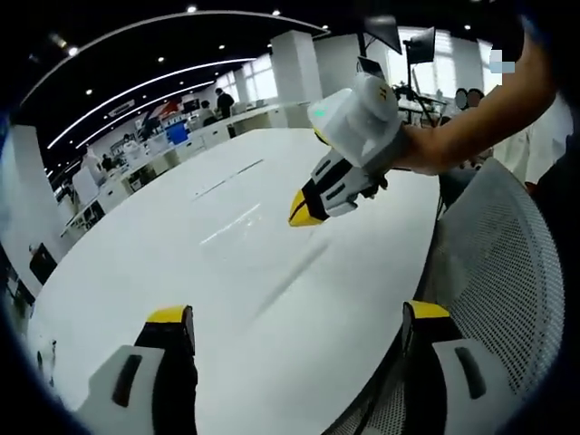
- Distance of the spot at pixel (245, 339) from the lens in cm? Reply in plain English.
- As far as I can tell, the spot at pixel (245, 339) is 19.5 centimeters from the camera.
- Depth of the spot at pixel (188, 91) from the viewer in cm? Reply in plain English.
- The z-distance from the camera to the spot at pixel (188, 91) is 506.5 centimeters.
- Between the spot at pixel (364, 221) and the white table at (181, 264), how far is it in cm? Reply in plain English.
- The real-world distance between the white table at (181, 264) and the spot at pixel (364, 221) is approximately 35.2 centimeters.
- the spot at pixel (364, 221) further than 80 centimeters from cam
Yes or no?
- No.
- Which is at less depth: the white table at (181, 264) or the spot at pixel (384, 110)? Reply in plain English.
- The white table at (181, 264) and the spot at pixel (384, 110) differ in depth, and the closer of them is the spot at pixel (384, 110).
